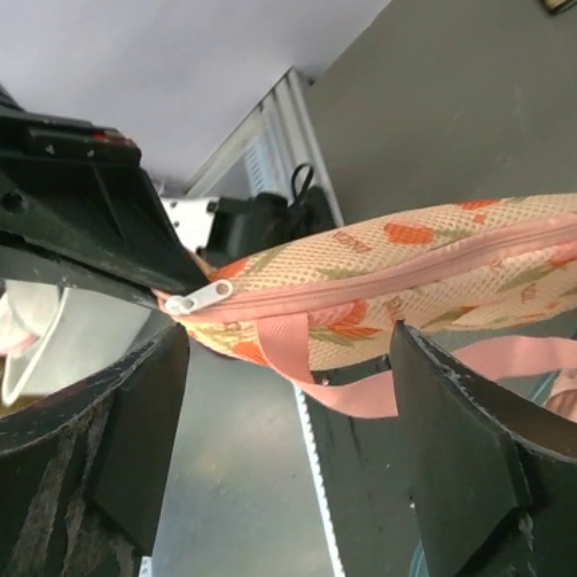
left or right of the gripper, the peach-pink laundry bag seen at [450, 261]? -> right
